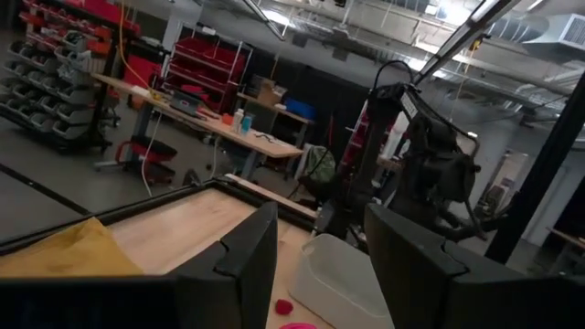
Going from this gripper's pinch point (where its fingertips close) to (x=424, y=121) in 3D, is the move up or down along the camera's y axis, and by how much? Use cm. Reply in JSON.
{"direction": "up", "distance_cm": 10.1}

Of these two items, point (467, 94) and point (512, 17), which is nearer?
point (512, 17)

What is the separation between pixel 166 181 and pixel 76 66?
4.261ft

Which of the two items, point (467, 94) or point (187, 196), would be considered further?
point (467, 94)

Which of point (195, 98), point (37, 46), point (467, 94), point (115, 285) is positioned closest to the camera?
point (115, 285)

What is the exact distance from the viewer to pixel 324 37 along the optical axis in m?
4.887

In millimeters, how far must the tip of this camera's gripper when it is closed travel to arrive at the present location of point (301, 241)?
627

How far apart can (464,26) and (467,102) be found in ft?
8.732

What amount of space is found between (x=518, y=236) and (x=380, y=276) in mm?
765

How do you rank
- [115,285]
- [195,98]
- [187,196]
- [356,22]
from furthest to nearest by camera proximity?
[356,22] → [195,98] → [187,196] → [115,285]

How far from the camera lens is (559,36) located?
2.688 m

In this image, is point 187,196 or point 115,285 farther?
point 187,196

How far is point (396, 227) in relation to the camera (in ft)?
0.275

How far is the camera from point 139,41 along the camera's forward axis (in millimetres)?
2982

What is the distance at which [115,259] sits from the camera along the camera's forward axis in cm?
38.2

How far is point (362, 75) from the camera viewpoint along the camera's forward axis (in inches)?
191.33

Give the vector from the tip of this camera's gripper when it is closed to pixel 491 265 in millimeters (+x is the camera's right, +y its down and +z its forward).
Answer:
(32, 2, -47)

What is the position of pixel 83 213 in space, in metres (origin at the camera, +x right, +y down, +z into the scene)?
(-1.448, 0.316, 2.011)

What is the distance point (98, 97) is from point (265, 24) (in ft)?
10.007

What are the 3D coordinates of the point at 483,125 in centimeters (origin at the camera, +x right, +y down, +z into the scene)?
(315.5, -69.4, 488.5)

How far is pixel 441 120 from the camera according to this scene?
0.537m

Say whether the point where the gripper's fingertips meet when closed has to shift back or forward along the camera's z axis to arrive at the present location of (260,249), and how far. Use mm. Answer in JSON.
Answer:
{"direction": "back", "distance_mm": 35}

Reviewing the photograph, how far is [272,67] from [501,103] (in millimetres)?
3837

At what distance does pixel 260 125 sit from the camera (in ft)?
15.050

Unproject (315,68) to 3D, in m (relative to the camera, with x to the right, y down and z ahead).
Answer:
(0.357, -1.648, 4.954)

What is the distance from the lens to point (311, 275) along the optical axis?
45.5 centimetres

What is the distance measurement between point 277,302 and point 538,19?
369.6 centimetres
